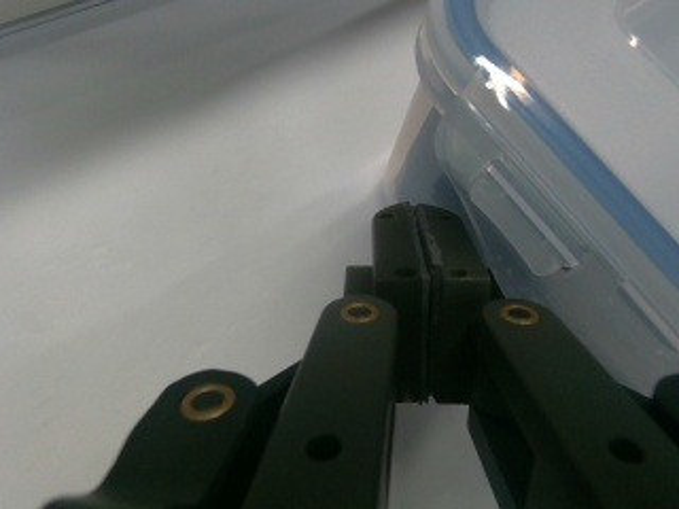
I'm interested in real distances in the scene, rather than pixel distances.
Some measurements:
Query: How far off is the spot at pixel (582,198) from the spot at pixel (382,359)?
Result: About 43 millimetres
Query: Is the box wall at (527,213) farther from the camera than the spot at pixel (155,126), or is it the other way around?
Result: The spot at pixel (155,126)
